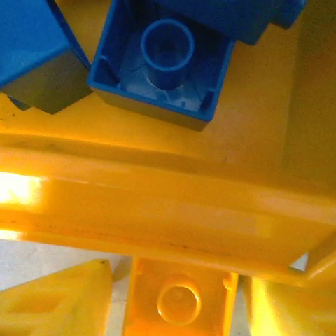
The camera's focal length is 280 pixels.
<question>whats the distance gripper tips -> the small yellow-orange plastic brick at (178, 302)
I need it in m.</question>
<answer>Around 0.01 meters to the small yellow-orange plastic brick at (178, 302).</answer>
